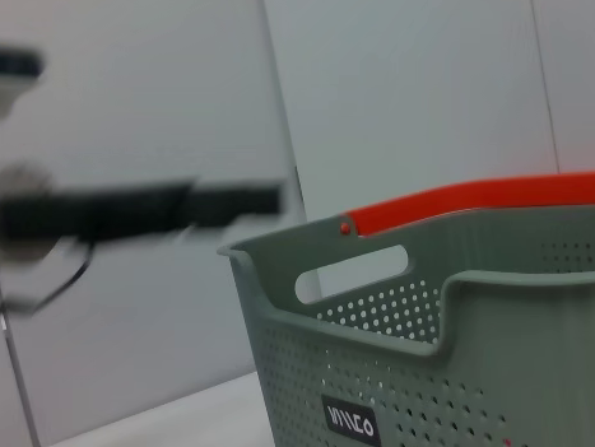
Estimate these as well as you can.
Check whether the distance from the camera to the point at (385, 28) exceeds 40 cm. Yes.
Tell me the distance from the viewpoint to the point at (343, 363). 42.5 cm.
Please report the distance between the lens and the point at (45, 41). 82.2 cm.
